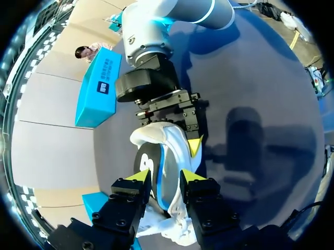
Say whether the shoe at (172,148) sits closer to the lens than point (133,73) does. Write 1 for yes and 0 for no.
0
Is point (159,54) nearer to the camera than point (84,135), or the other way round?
Point (159,54)
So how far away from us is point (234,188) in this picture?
15.6 cm
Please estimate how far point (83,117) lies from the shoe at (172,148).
46.0 cm
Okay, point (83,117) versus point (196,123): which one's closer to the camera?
Point (196,123)
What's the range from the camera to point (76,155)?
106.4 cm
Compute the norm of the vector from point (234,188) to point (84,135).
168.6 cm
